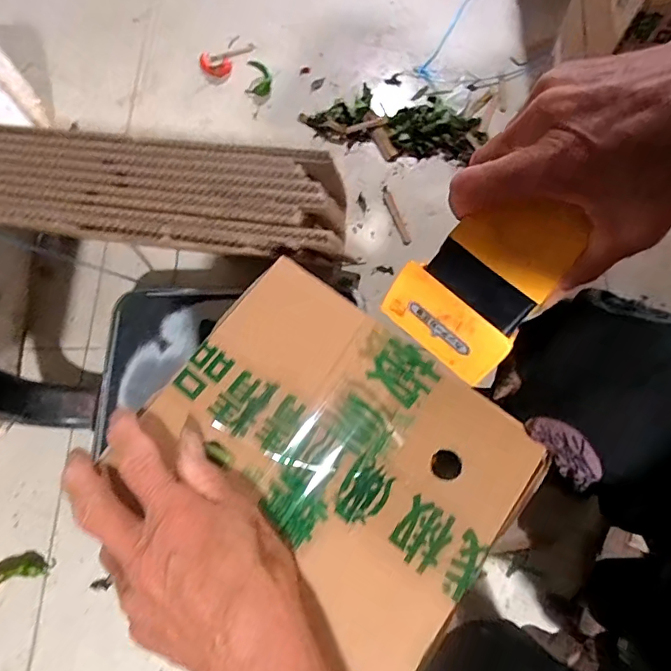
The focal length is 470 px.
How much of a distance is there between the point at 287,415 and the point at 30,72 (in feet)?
2.887

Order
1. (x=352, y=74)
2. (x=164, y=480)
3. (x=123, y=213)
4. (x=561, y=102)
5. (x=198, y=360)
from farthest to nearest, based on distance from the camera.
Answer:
(x=352, y=74)
(x=123, y=213)
(x=198, y=360)
(x=164, y=480)
(x=561, y=102)

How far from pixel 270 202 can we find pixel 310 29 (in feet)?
2.013

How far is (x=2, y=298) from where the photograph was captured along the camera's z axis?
26.22 inches

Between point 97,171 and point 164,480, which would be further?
point 97,171

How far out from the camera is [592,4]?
1.869ft

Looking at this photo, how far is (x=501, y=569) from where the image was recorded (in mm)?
597

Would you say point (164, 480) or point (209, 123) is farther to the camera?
point (209, 123)

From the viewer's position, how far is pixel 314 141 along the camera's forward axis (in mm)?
798

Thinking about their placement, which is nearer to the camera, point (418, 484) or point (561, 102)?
point (561, 102)

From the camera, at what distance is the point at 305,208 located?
0.380 m

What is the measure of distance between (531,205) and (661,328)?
0.328 feet

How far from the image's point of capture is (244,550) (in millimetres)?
230

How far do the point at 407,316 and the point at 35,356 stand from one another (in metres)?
0.683

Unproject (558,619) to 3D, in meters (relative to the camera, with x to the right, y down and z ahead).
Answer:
(0.273, 0.347, 0.577)

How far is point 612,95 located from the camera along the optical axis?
205mm

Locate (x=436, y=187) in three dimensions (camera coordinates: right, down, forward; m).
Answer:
(0.161, -0.237, 0.754)

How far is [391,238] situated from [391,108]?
0.247 metres

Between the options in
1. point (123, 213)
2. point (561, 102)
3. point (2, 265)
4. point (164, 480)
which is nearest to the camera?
point (561, 102)

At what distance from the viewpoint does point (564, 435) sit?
250mm

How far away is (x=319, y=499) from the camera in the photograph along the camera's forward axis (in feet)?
0.875

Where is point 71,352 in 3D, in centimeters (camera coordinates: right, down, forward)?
(-38.9, 2.5, 69.5)

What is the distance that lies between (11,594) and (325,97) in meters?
0.858
